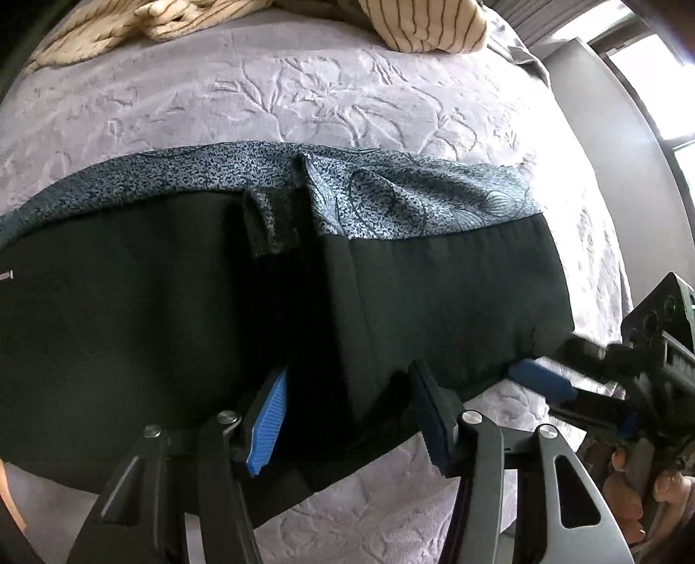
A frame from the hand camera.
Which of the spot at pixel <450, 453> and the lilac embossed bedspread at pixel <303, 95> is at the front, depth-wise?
The spot at pixel <450, 453>

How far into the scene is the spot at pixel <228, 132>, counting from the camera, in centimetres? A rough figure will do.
14 centimetres

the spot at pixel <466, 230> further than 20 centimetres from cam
No

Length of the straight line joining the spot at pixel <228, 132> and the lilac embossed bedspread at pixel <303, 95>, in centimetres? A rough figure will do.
7 centimetres

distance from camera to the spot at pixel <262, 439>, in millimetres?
75 millimetres

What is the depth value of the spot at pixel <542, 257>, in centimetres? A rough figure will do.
18 centimetres

